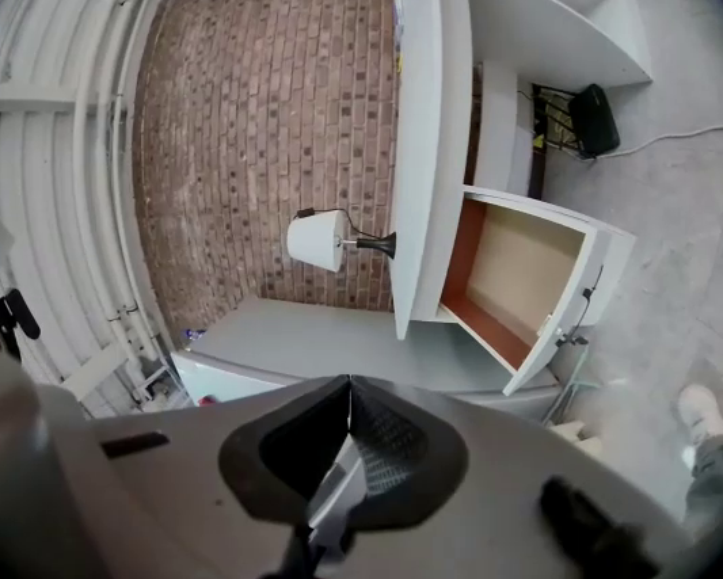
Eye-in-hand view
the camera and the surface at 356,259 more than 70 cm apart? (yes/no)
Yes.
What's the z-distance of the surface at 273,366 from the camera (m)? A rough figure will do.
0.65 m.
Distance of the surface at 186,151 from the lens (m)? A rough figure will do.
0.81 m.
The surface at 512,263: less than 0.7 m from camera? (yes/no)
Yes.
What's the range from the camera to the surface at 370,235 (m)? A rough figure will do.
0.94 m.
